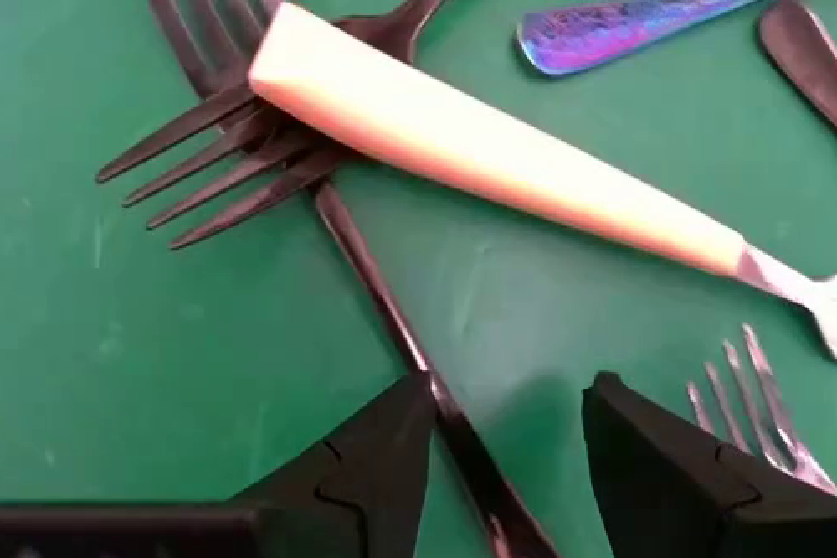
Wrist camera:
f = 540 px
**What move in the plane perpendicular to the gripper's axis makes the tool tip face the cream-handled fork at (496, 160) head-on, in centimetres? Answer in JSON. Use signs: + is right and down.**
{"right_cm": -0.2, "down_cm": -4.5}

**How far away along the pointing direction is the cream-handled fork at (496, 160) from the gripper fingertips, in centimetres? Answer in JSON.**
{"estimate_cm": 1.1}

